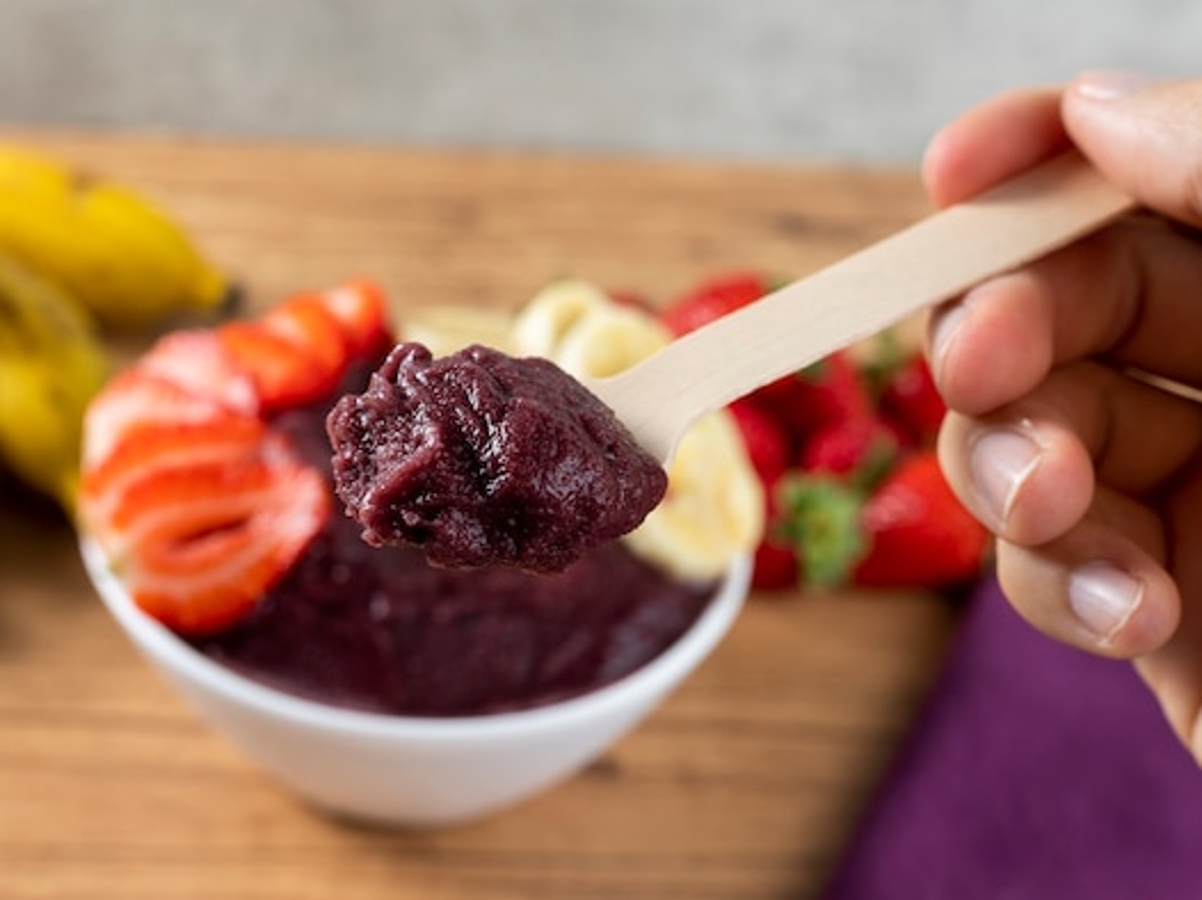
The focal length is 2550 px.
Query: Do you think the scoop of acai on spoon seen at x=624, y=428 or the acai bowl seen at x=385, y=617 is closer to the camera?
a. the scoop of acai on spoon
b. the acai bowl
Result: a
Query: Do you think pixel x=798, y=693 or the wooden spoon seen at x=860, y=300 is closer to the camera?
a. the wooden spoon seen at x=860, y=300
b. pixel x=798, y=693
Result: a
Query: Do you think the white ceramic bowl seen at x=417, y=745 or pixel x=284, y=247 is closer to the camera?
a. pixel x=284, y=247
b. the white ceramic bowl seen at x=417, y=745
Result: b
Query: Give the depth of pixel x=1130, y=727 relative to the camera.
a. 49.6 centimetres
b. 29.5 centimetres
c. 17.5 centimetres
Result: a
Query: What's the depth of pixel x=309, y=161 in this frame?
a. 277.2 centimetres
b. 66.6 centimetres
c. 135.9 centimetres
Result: b
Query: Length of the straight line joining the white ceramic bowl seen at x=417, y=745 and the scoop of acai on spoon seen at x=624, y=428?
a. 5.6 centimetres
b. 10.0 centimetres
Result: b
